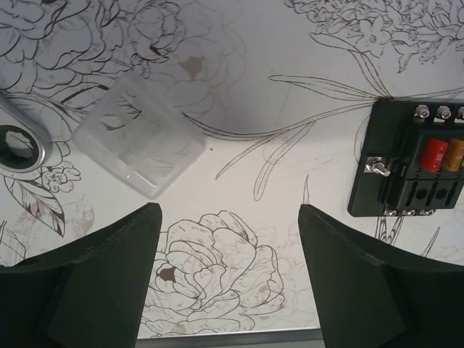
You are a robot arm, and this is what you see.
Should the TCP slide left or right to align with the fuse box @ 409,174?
right
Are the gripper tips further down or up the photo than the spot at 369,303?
up
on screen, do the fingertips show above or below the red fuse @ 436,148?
below
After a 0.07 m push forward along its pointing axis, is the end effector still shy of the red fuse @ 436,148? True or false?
false
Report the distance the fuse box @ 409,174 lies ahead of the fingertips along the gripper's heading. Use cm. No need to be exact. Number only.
4
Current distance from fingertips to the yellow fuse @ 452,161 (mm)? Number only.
146
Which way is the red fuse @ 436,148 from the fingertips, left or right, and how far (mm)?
right by 128
